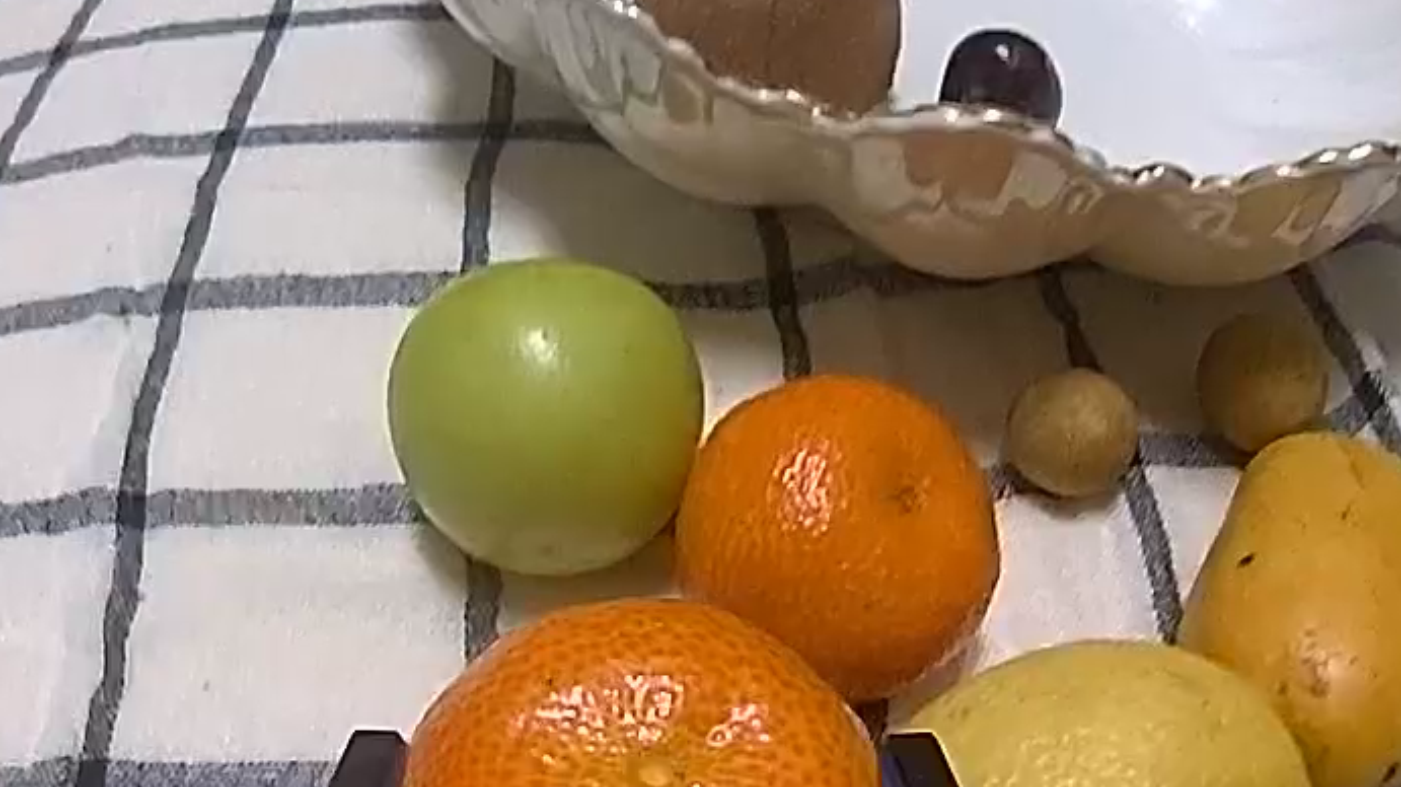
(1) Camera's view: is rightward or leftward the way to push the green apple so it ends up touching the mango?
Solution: Rightward
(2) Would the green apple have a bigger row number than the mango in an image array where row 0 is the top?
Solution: No
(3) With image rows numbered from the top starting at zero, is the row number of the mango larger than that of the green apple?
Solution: Yes
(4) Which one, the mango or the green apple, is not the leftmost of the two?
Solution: The mango
